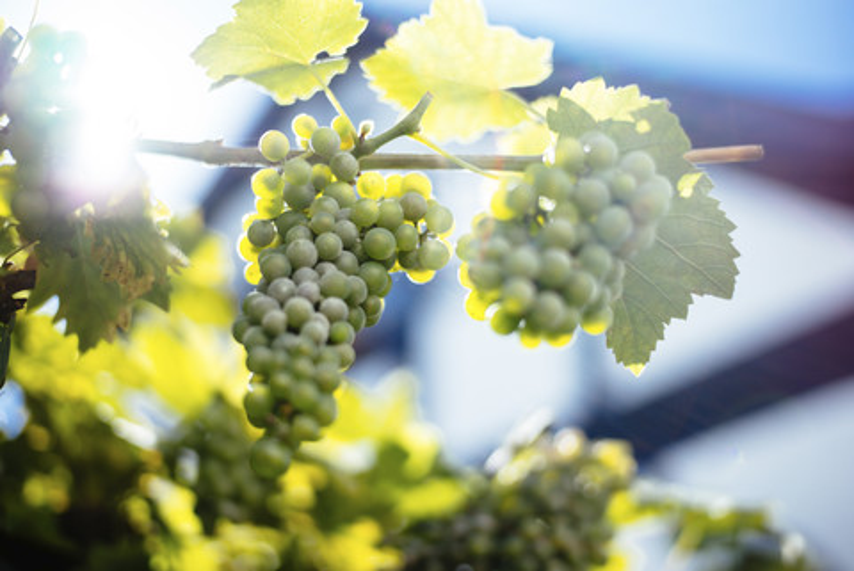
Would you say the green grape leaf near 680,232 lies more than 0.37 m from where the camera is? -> yes
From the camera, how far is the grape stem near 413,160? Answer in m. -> 0.535 m
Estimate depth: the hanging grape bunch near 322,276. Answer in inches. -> 19.3 in
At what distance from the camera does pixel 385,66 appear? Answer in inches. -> 22.7 in
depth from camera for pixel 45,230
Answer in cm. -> 52.2 cm
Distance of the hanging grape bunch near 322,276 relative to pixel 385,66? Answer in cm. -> 13.9 cm
